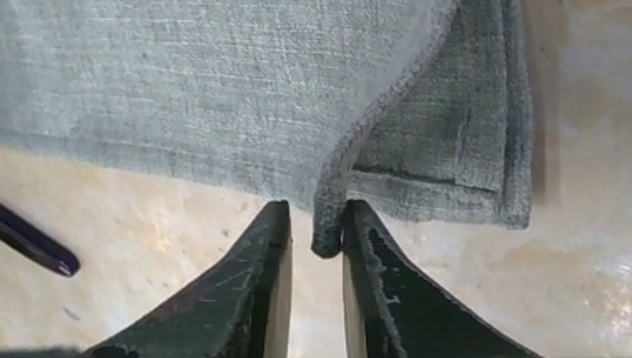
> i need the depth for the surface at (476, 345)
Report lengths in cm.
7.8 centimeters.
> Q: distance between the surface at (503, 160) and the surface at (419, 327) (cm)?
8.6 centimeters.
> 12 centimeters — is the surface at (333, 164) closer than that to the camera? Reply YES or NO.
NO.
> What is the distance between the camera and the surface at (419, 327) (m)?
0.085 meters.
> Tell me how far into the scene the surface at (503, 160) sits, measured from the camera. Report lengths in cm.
16.2 centimeters.
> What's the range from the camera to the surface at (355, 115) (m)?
0.176 meters.
